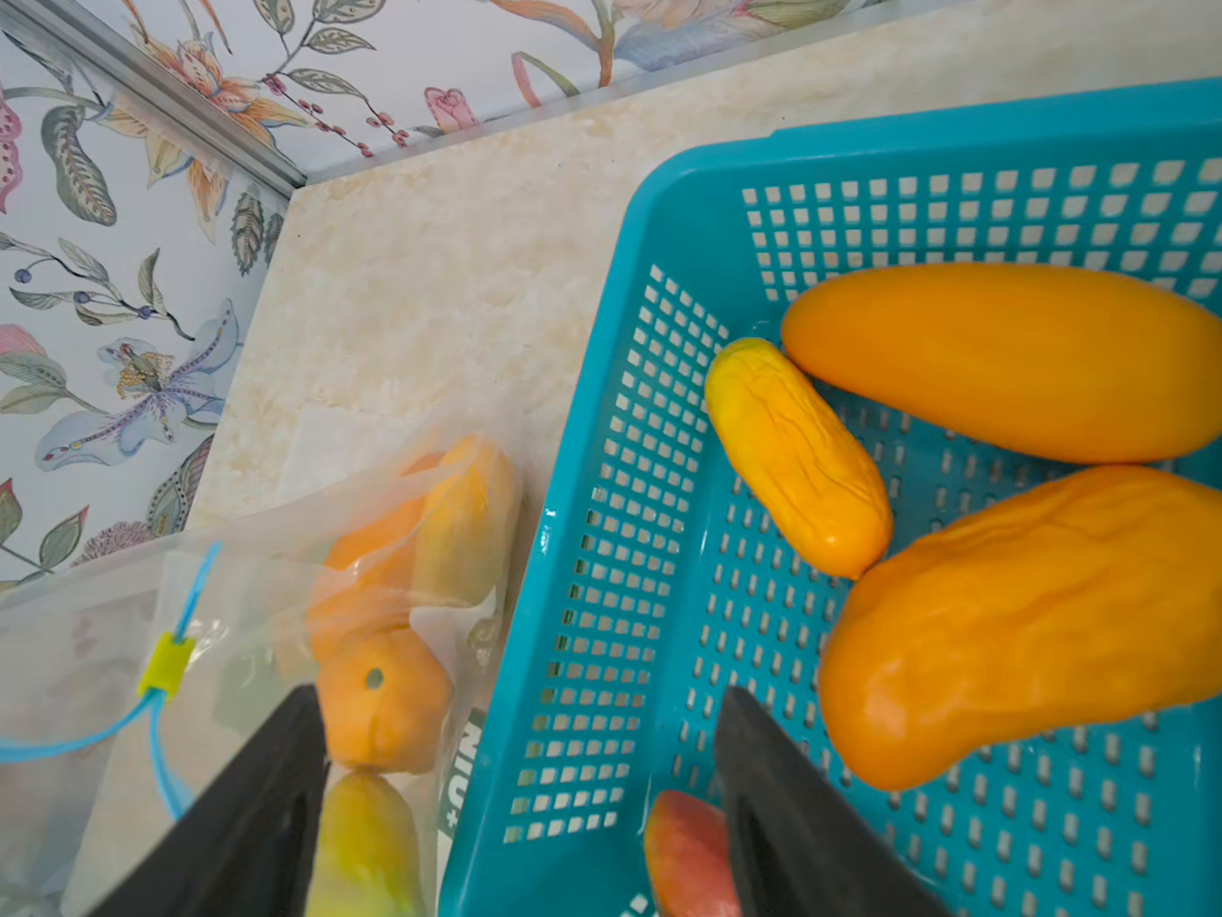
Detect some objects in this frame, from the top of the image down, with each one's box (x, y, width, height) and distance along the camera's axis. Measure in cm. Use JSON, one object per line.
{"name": "orange toy vegetable", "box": [706, 339, 187, 239], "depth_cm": 25.1}
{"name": "orange toy vegetable", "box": [412, 436, 108, 170], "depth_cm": 31.5}
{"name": "orange toy fruit", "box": [316, 627, 137, 147], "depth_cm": 23.4}

